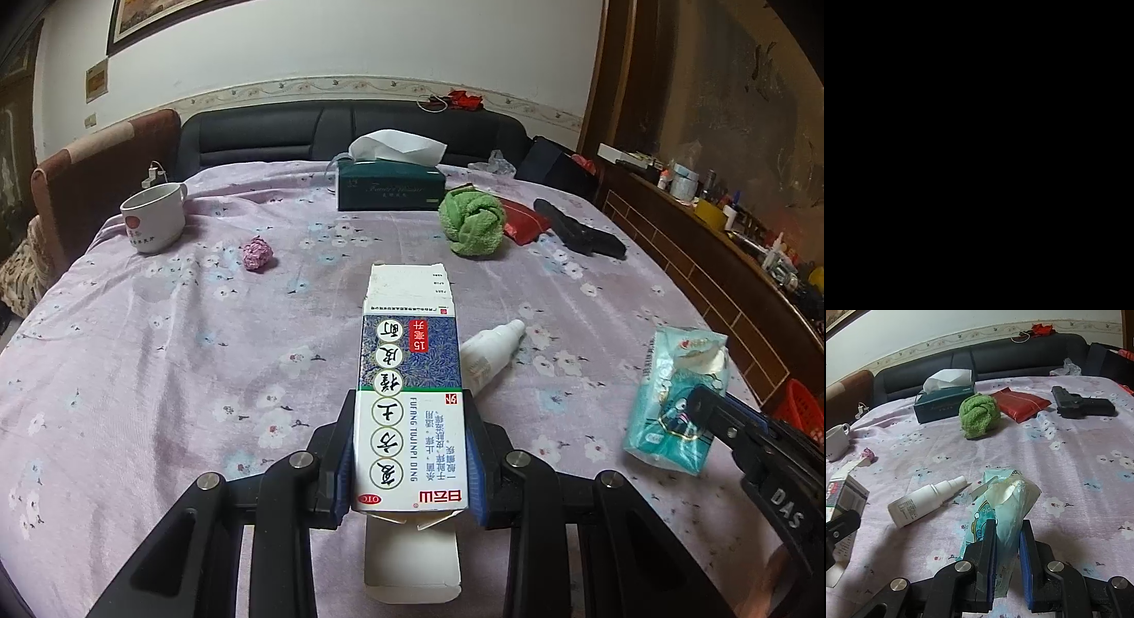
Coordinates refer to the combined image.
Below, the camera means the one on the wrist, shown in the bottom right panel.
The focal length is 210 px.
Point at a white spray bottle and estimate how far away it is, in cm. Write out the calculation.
Pixel: (927, 500)
Opposite edges: (923, 486), (935, 510)
Size in pixels = √((935 − 923)² + (510 − 486)²) = 27 px
Real size ≈ 3.0 cm
Distance from the camera = focal length × real size / size in pixels = 210 × 3.0 / 27 = 23.3 cm
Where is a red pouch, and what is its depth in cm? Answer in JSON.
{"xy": [1021, 404], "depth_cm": 40.6}
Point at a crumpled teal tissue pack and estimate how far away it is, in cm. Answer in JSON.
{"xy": [1005, 506], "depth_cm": 10.8}
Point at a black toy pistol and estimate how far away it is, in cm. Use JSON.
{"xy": [1080, 405], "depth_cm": 36.8}
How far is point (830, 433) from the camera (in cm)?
40.7
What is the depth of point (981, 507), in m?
0.127
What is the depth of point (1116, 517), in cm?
18.7
